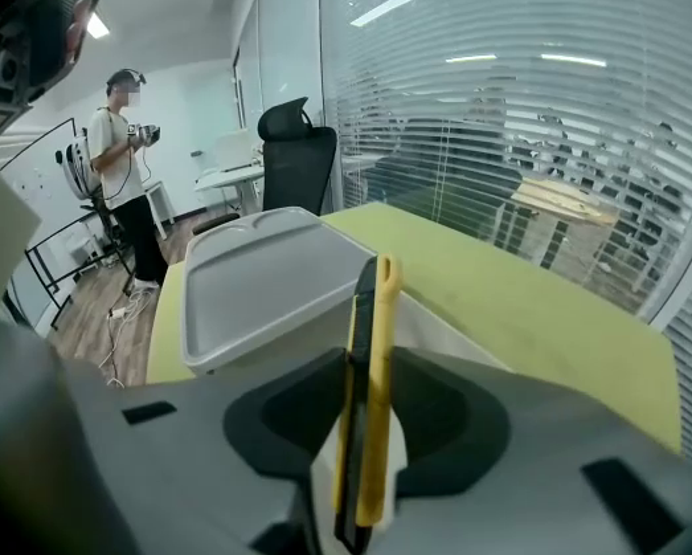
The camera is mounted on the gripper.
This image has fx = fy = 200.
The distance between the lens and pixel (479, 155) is 305 mm.
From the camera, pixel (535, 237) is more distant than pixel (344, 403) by 175 mm.
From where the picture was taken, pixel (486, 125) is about 261 mm away.
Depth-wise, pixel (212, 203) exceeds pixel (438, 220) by 2282 mm.
